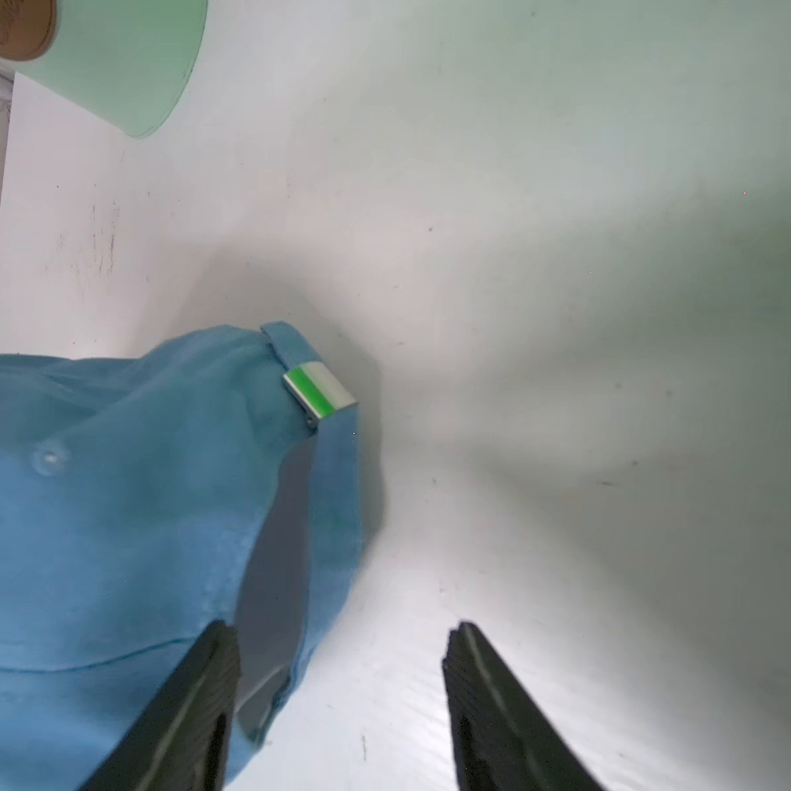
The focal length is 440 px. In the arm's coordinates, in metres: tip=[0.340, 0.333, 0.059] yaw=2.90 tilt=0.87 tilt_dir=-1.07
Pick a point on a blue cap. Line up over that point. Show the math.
Blue cap: at (40, 506)
Where the gripper would land: (446, 588)
Gap right in the image ≈ -0.050 m
Gap up in the image ≈ 0.028 m
Image right, in the arm's axes = (cos(yaw), sin(yaw)) = (cos(2.90), sin(2.90)) = (-0.971, 0.239)
Image up, in the arm's axes = (-sin(yaw), cos(yaw)) = (-0.239, -0.971)
Move = gap right × image right + gap up × image up = -0.050 × (-0.971, 0.239) + 0.028 × (-0.239, -0.971) = (0.042, -0.039) m
Target = tip + move = (0.340, 0.333) + (0.042, -0.039) = (0.382, 0.294) m
Length of the move = √(0.042² + (-0.039)²) = 0.057 m
Lined up already (within 0.02 m)? 0.057 ≥ 0.02, so no
